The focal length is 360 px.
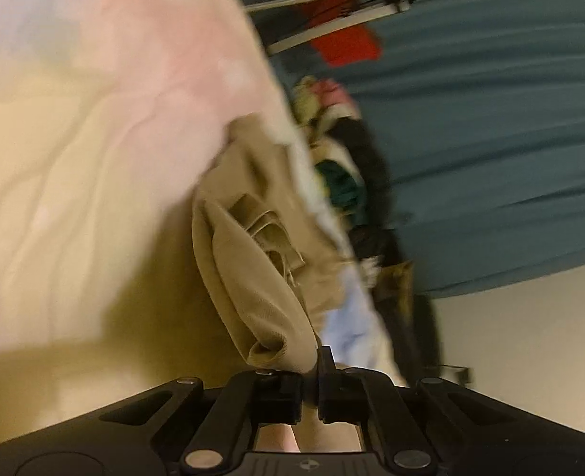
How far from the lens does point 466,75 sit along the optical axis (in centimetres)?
137.6

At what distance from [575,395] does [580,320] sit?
0.478m

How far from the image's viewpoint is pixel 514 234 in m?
1.769

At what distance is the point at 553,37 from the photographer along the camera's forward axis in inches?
45.22

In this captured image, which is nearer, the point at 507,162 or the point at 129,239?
the point at 129,239

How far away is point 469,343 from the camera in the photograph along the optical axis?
180.4 cm

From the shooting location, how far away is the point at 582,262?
176.1 cm

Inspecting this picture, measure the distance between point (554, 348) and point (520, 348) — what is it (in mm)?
215

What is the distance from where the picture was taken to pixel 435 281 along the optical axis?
2054 mm

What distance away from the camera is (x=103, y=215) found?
0.211 metres

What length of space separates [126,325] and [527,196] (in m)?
1.980

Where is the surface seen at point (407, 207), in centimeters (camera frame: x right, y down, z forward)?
(58.3, -16.0, 174.3)

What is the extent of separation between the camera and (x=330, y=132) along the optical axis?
4.168 feet

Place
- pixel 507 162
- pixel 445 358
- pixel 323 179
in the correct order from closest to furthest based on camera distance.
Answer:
1. pixel 323 179
2. pixel 507 162
3. pixel 445 358

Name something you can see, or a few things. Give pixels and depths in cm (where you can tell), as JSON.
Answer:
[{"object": "pale wall", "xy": [568, 344], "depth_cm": 150.3}, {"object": "pastel bedsheet", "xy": [67, 153], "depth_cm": 18.9}, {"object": "crumpled beige garment", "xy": [255, 243]}, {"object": "teal pleated curtain", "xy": [520, 128], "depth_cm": 144.3}]

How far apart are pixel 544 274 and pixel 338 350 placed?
6.626ft

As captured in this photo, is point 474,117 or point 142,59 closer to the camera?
point 142,59

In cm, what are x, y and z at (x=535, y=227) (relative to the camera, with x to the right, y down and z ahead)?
(139.7, -9.4, 171.2)
